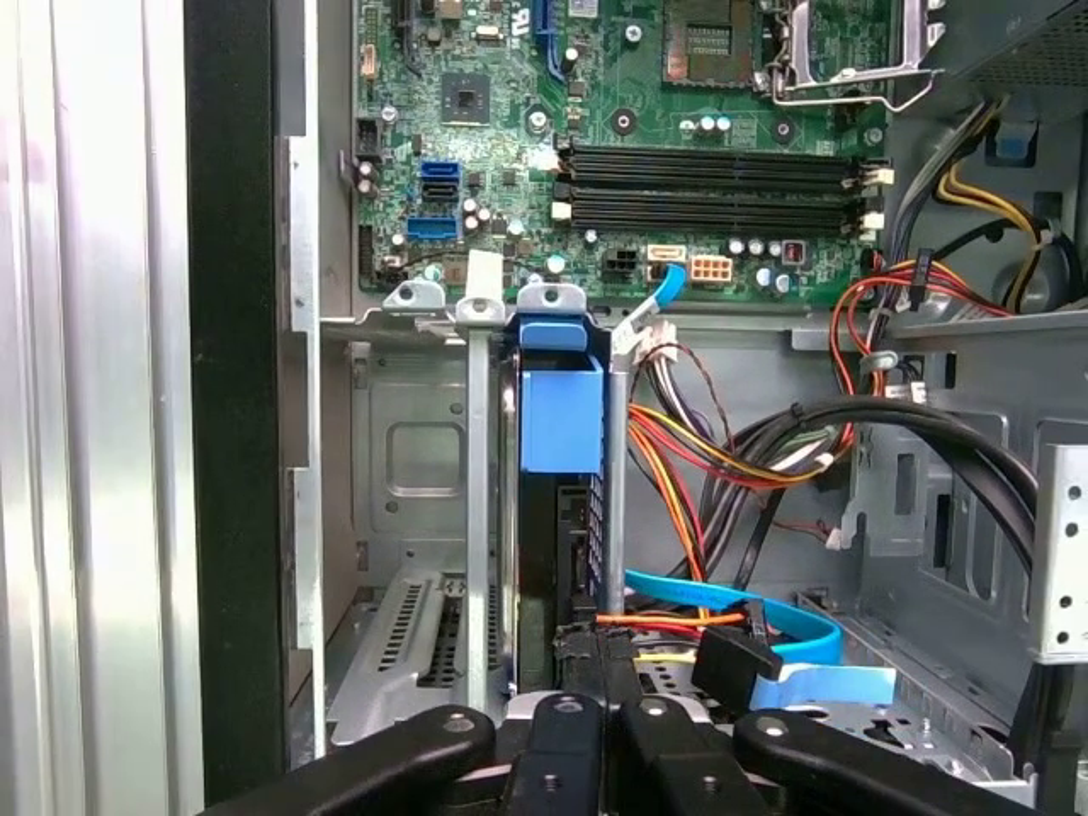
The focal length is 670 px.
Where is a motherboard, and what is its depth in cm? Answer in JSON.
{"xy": [602, 143], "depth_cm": 30.5}
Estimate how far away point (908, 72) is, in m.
0.29
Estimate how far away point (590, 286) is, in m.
0.31
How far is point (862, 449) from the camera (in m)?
0.28
